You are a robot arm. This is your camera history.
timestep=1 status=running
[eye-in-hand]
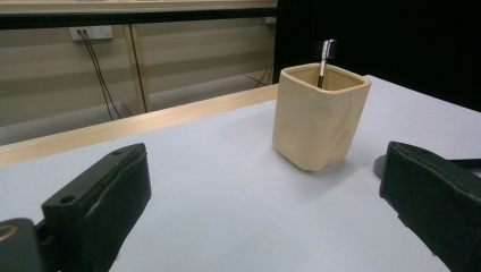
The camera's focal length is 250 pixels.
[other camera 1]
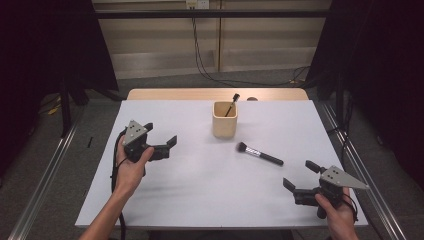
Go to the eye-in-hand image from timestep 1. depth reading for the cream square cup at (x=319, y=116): 251 mm.
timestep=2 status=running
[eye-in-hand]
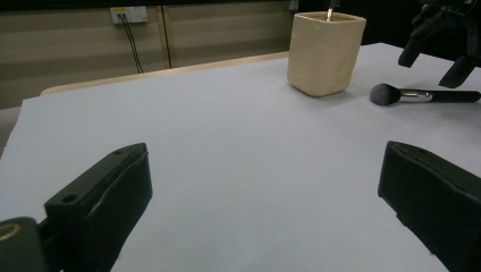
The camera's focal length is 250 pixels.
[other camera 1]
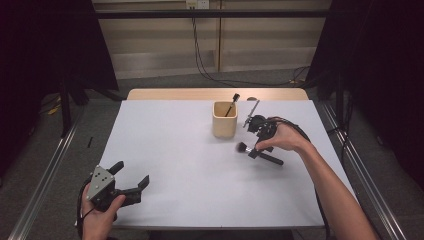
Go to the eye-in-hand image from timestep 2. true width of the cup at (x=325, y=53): 97 mm.
